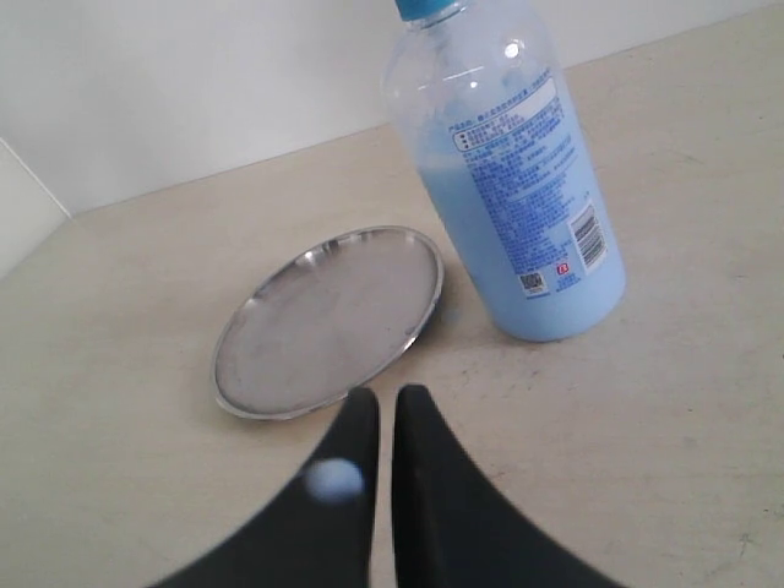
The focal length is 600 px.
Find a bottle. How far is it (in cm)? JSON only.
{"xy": [480, 104], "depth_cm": 23.6}
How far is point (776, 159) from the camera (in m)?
0.348
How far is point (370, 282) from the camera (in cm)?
42.8
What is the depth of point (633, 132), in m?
0.437
